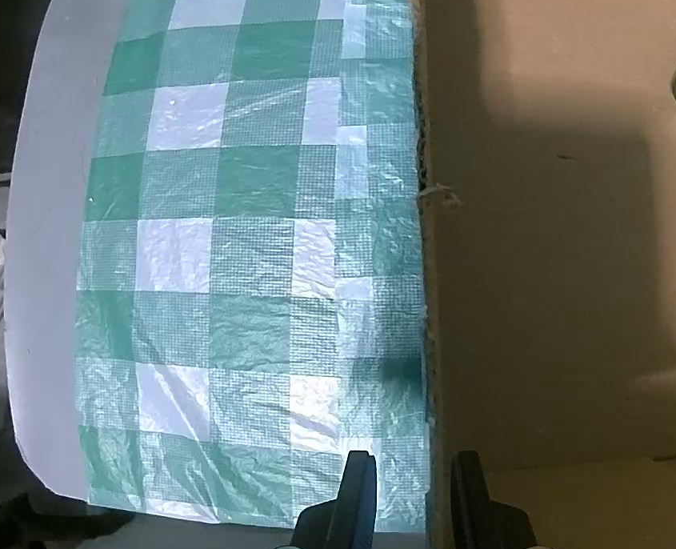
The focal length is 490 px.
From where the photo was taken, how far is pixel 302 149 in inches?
7.09

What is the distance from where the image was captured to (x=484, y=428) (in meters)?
0.163

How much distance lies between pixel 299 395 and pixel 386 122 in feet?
0.345

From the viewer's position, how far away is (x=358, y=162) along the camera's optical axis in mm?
176

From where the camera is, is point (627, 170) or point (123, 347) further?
point (123, 347)

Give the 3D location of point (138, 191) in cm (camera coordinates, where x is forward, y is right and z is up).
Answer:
(19.0, -8.3, 3.6)

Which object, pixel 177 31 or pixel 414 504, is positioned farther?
pixel 177 31

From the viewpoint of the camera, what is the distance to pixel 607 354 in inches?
6.26

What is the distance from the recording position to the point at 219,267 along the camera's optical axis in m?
0.182

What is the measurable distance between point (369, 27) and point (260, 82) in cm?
4.8

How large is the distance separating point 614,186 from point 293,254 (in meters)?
0.123

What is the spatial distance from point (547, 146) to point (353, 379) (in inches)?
4.43

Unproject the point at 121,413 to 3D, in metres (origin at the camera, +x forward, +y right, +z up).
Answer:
(0.186, -0.093, -0.055)

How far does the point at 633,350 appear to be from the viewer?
0.517 ft

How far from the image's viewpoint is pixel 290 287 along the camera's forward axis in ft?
0.582

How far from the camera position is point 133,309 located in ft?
0.615

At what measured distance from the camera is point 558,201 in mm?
165

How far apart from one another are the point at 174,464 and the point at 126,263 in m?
0.083

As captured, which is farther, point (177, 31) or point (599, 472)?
point (177, 31)

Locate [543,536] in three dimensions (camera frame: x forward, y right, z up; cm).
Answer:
(11.0, 5.4, -7.0)
